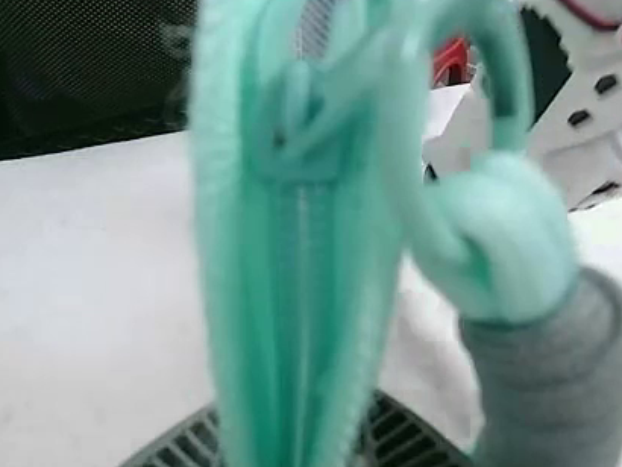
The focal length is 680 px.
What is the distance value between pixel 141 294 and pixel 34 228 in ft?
0.290

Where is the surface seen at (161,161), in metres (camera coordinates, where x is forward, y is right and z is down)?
(0.412, -0.089, -0.043)

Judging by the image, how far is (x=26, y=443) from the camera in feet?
0.889

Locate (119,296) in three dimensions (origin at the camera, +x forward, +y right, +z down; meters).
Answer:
(0.330, -0.093, 0.030)

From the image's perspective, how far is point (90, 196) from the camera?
0.392 metres

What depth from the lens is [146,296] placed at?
32.8 centimetres

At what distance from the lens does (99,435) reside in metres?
0.271

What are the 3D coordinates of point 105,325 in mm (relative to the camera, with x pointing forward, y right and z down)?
(316, -96, 43)

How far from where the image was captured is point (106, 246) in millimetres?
358

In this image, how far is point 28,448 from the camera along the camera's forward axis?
270 millimetres

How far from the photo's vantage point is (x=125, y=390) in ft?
0.942

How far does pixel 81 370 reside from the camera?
0.975 feet

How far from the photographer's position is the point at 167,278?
13.27 inches

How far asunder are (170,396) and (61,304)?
85 millimetres
